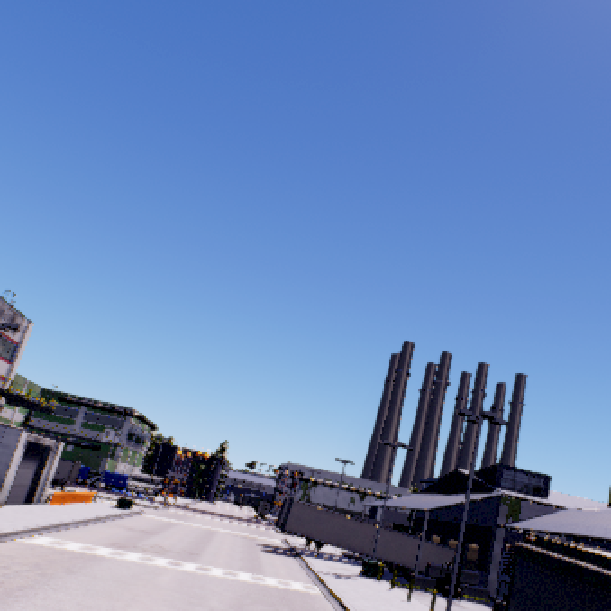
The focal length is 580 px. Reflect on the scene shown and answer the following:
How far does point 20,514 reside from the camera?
3671 cm

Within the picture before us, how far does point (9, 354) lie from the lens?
55.8m

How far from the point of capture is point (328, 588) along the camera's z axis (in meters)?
29.0

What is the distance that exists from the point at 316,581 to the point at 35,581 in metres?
17.2

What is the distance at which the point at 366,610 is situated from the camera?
78.5 feet

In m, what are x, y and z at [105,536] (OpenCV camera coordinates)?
(-11.79, 14.30, 35.96)

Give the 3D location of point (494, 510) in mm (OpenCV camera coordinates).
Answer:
(15255, 16552, 42510)

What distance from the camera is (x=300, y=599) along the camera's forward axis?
25356 mm

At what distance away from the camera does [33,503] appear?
44.6m

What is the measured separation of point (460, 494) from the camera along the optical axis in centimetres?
4890

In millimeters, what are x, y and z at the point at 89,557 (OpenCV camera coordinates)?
(-9455, 11555, 26602)

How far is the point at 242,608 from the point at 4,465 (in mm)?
23656

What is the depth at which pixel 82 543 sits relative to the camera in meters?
30.9

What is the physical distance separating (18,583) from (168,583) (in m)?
6.29

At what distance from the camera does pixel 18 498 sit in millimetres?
42539
